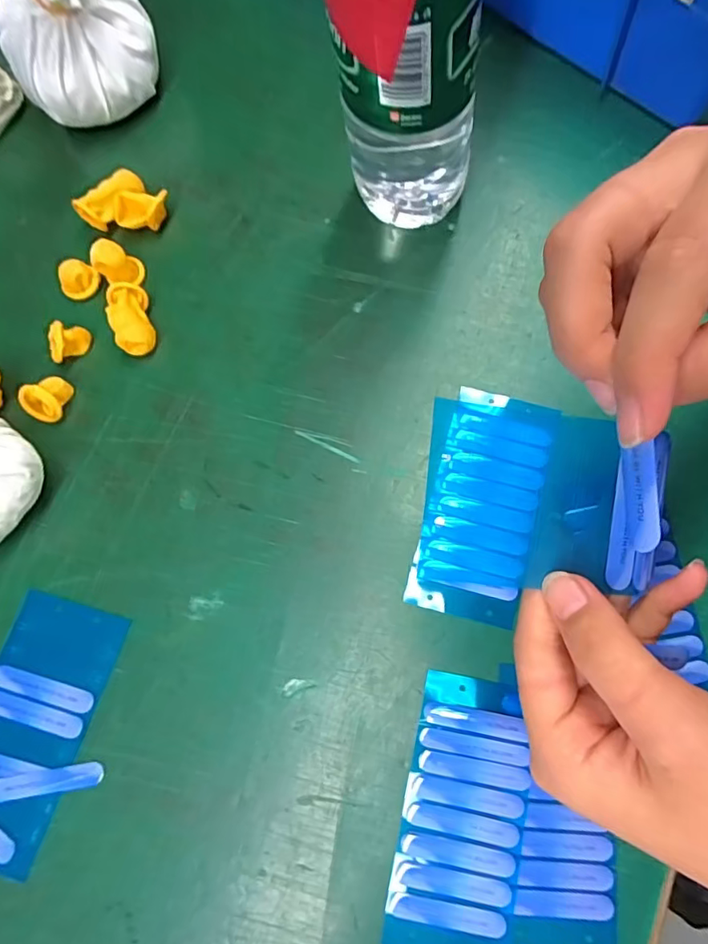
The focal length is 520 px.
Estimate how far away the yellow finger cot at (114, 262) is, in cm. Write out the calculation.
Opposite edges: (91, 246), (143, 285)
Physical size ~ 3.5 cm
Size in the image = sqrt((143 - 91)**2 + (285 - 246)**2) = 65 px
Distance = focal length * physical size / size in the image = 520 * 3.5 / 65 = 28.0 cm
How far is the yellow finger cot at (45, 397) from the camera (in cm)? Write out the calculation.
Opposite edges: (16, 397), (73, 396)
Physical size ~ 3.0 cm
Size in the image = sqrt((73 - 16)**2 + (397 - 396)**2) = 57 px
Distance = focal length * physical size / size in the image = 520 * 3.0 / 57 = 27.4 cm
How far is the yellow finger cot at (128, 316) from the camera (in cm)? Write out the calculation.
Opposite edges: (122, 283), (139, 358)
Physical size ~ 4.1 cm
Size in the image = sqrt((139 - 122)**2 + (358 - 283)**2) = 77 px
Distance = focal length * physical size / size in the image = 520 * 4.1 / 77 = 27.7 cm
